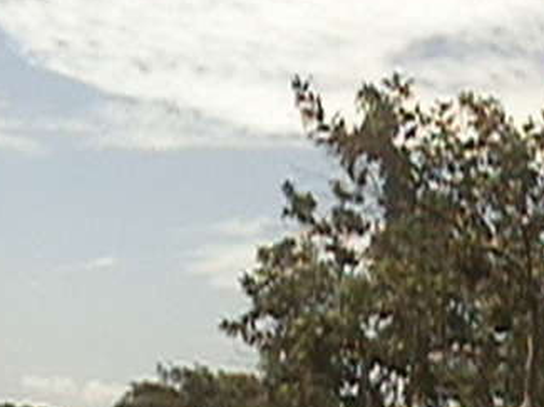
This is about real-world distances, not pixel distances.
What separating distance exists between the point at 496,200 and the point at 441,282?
1.35 metres

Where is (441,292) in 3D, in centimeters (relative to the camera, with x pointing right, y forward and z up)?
(239, 1760, -125)

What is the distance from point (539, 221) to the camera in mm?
16454

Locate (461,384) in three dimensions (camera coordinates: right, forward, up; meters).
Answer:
(2.99, 19.61, -2.86)

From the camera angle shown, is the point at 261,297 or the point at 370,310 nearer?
the point at 370,310

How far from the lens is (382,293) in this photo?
19183 millimetres

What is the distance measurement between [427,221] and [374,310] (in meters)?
2.07

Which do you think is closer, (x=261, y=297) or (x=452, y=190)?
(x=452, y=190)

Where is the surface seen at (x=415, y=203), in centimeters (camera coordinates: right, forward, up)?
(205, 1787, -1)

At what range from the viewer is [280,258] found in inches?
941

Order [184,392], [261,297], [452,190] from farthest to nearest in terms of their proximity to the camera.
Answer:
[184,392] > [261,297] > [452,190]

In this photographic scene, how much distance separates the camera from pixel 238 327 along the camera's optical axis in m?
25.6

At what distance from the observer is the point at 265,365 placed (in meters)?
26.0

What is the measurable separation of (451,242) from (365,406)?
5377 mm

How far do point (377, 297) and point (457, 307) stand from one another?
1.24 meters

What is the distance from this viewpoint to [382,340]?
19.8 metres

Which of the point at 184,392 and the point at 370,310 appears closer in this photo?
the point at 370,310

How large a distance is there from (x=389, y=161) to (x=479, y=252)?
73.7 inches

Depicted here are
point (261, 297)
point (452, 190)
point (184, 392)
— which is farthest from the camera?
point (184, 392)

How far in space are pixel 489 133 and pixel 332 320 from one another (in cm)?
432

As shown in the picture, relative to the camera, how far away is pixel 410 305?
18.6 meters

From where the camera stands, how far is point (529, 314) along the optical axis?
17414mm

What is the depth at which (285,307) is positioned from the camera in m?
23.3
